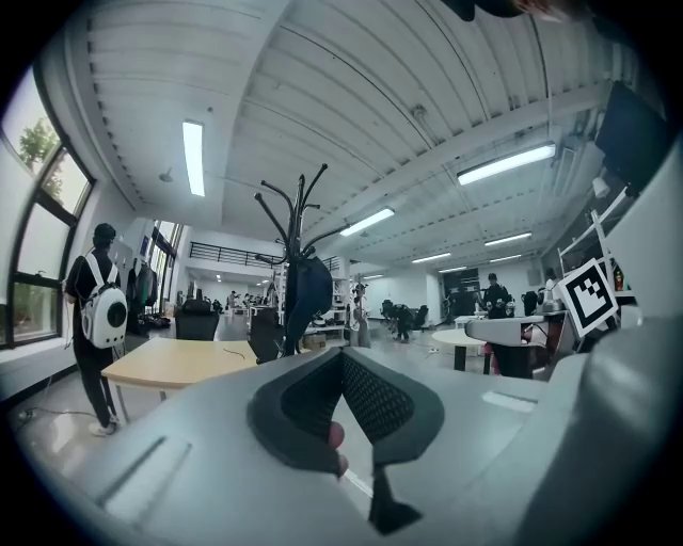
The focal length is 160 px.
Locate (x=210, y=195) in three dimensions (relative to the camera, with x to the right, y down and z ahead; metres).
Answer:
(-2.000, -1.178, 1.944)

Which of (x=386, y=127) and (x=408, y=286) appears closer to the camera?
(x=386, y=127)

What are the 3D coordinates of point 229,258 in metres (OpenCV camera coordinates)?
(-3.776, -0.451, 4.861)

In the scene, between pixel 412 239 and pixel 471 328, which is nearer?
pixel 471 328

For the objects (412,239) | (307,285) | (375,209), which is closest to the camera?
(307,285)

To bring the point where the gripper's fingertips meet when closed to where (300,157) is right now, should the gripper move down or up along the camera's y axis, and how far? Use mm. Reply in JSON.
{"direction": "up", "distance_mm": 1426}

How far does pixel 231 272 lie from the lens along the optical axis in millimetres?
4845

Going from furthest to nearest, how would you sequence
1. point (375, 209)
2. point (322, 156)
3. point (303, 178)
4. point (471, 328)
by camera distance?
point (375, 209), point (322, 156), point (303, 178), point (471, 328)

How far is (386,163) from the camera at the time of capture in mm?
1733

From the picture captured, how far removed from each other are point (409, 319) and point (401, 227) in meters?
2.776

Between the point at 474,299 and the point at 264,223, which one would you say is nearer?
the point at 264,223

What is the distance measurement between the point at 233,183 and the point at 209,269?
4068 millimetres

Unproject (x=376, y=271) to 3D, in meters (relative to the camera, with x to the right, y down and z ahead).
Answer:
(1.067, -0.011, 4.722)

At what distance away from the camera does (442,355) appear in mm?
2836

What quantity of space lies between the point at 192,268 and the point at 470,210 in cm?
794.3

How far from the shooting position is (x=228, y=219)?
2900mm

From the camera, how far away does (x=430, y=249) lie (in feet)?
15.052

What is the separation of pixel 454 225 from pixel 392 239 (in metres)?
1.532

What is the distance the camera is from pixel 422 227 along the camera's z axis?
3.359m

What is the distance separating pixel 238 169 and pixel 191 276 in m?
5.035

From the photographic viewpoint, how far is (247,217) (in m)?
2.901

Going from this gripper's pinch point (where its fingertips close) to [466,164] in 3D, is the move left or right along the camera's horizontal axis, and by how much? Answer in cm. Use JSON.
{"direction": "right", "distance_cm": 164.1}

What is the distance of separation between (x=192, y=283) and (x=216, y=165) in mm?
5112

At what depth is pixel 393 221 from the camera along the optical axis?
3148 millimetres

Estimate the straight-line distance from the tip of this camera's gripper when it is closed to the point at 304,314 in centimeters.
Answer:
38.6

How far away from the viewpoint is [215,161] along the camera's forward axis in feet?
4.438

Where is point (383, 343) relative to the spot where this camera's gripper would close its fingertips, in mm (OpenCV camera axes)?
(1160, 1904, 3939)
